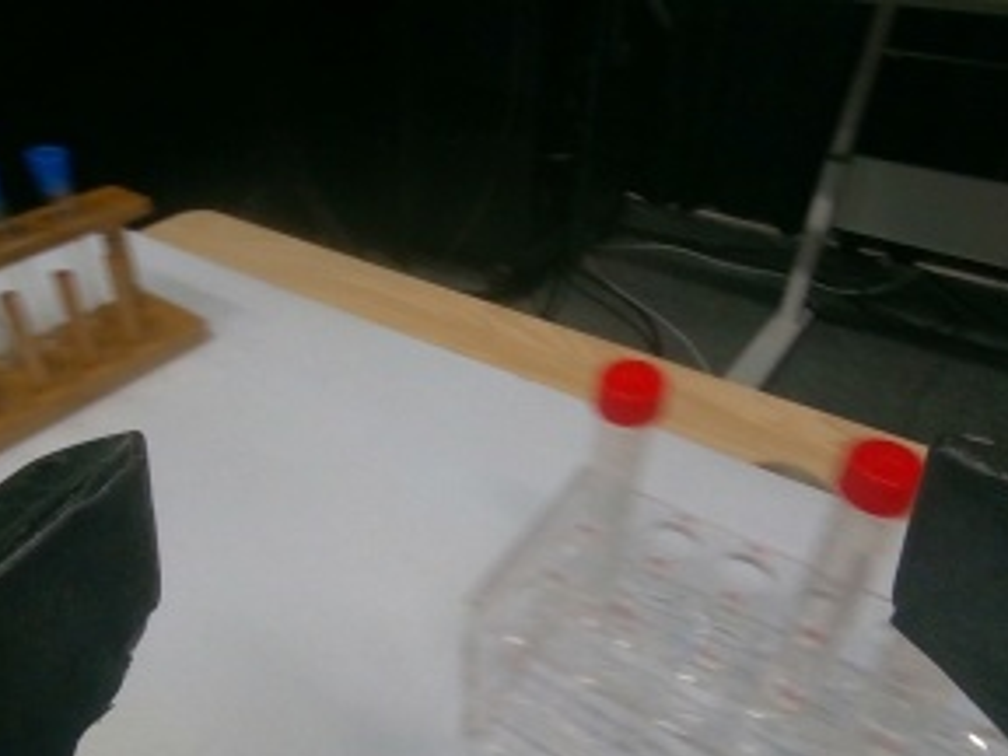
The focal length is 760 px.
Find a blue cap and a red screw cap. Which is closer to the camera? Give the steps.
Blue cap: at (47, 162), depth: about 39.5 cm
Red screw cap: at (883, 463), depth: about 19.3 cm
Compare the depths: 19.3 < 39.5
Closer: red screw cap
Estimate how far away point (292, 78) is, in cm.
153.6
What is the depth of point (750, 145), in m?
1.979
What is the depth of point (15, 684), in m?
0.064
